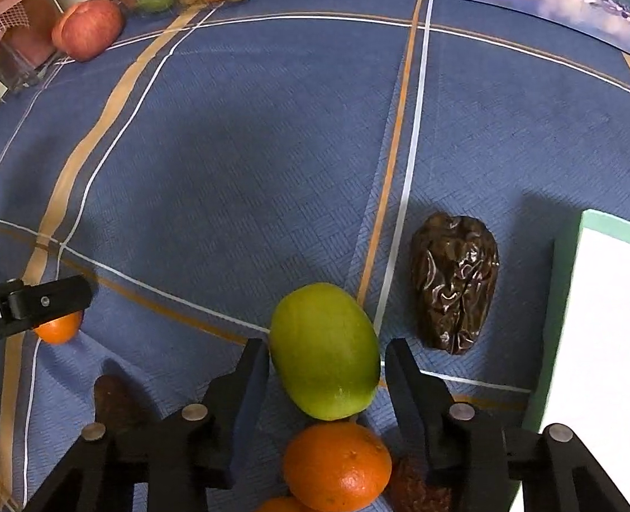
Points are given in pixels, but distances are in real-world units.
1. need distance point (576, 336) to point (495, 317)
around 4.1 centimeters
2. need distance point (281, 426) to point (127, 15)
around 43.4 centimeters
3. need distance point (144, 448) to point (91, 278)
around 13.5 centimeters
